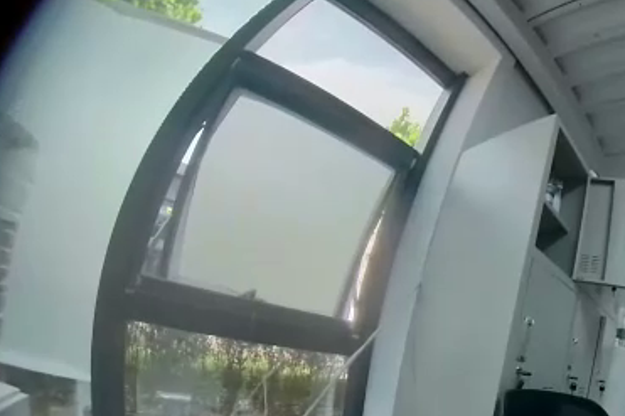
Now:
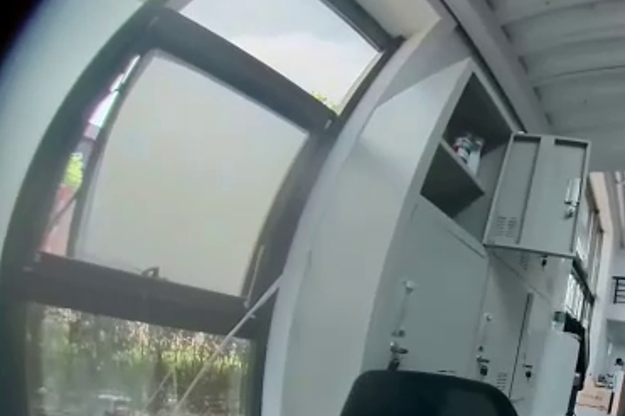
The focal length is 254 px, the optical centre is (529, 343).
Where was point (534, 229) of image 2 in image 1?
[615, 266]
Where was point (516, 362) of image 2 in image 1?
[591, 378]
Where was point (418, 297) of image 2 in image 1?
[534, 329]
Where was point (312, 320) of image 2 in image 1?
[434, 345]
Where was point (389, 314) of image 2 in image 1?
[515, 343]
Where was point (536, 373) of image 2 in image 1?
[606, 387]
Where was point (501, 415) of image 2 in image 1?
out of view
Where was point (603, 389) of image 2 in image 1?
out of view
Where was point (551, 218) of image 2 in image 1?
out of view
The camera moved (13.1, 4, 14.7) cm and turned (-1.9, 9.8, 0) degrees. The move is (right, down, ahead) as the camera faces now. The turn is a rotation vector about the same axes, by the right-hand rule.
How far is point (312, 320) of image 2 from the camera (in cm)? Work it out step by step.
Match in image 1: (434, 345)
Lens distortion: too large to triangulate
Estimated depth ≈ 50.6 cm
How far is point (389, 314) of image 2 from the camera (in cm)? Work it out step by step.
Match in image 1: (515, 343)
Lens distortion: too large to triangulate
Estimated depth ≈ 44.5 cm
